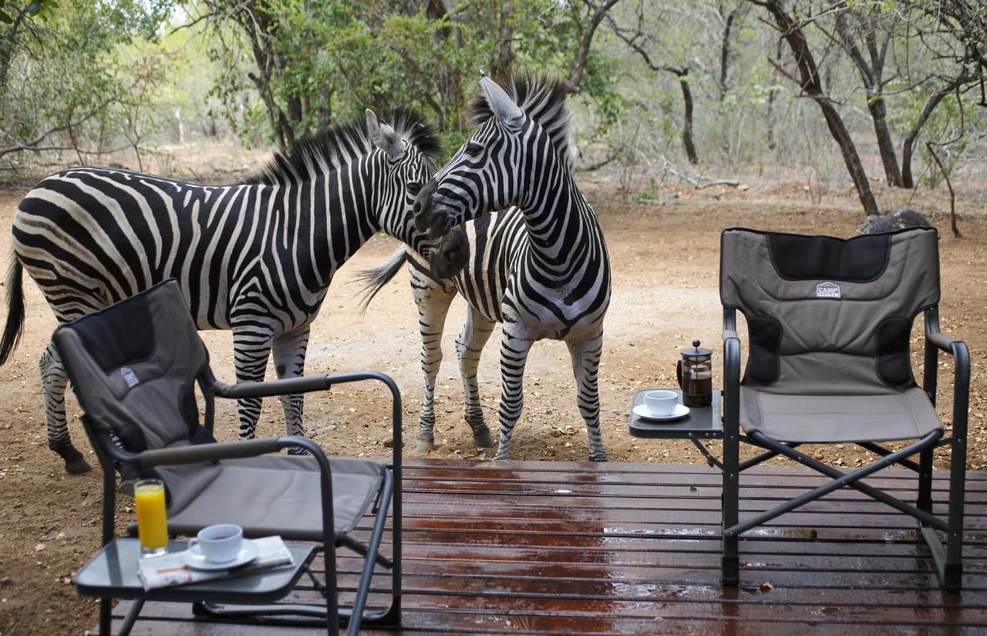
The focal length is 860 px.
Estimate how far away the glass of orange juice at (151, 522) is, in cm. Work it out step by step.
Endpoints: (148, 480), (154, 555)
Physical size ≈ 16.7 cm
Size in the image = √((154 − 148)² + (555 − 480)²) = 75 px
Distance = focal length × physical size / size in the image = 860 × 16.7 / 75 = 191.5 cm
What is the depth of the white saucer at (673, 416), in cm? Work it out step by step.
Endpoints: (632, 411), (690, 411)
Physical size ≈ 19.2 cm
Size in the image = 690 − 632 = 58 px
Distance = focal length × physical size / size in the image = 860 × 19.2 / 58 = 284.7 cm
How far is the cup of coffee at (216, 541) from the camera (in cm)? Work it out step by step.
Endpoints: (195, 540), (243, 540)
Physical size ≈ 10.4 cm
Size in the image = 243 − 195 = 48 px
Distance = focal length × physical size / size in the image = 860 × 10.4 / 48 = 186.3 cm
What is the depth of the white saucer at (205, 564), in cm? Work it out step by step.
Endpoints: (183, 560), (258, 552)
Physical size ≈ 16.2 cm
Size in the image = √((258 − 183)² + (560 − 552)²) = 75 px
Distance = focal length × physical size / size in the image = 860 × 16.2 / 75 = 185.8 cm
